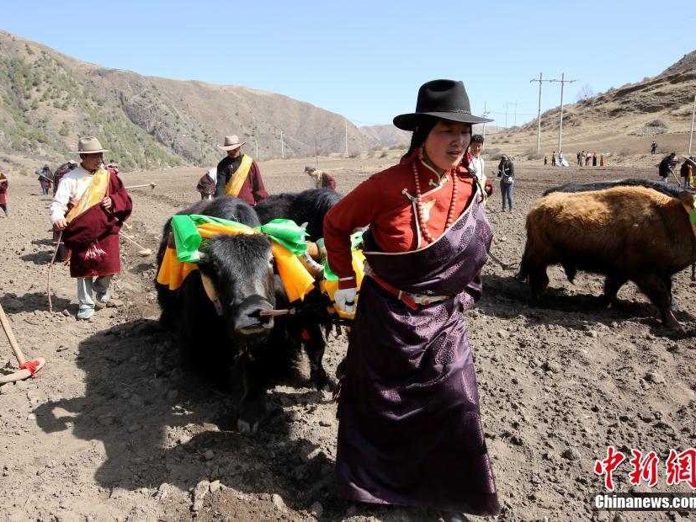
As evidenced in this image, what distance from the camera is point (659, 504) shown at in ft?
9.95

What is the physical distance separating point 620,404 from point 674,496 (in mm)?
1043

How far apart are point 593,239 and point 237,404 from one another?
194 inches

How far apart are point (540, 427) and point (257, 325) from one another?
231cm

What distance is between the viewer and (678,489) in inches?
124

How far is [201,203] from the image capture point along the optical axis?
5240mm

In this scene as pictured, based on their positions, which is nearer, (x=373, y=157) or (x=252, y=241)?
(x=252, y=241)

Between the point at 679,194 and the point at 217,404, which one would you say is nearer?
the point at 217,404

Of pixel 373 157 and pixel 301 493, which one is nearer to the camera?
pixel 301 493

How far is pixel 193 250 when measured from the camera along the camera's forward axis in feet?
11.2

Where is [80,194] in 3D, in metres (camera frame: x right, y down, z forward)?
(-2.98, -0.75, 5.58)

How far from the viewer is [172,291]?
4580 mm

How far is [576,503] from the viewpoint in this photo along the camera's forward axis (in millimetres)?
3032

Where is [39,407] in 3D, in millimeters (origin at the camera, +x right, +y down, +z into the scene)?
(-2418, 1143, 3924)

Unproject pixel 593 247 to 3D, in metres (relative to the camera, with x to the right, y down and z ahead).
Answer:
(3.16, -0.17, 6.43)

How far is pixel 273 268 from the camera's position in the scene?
3637mm

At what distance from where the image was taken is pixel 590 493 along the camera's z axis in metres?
3.11

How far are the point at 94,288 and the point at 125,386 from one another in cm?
251

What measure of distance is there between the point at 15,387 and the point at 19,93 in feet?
219

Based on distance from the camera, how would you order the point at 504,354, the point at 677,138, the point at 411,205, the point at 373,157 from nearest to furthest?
the point at 411,205 → the point at 504,354 → the point at 677,138 → the point at 373,157

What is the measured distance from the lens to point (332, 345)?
5.35 m

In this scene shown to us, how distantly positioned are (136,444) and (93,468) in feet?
1.03

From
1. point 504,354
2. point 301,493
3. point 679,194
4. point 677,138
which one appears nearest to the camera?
point 301,493
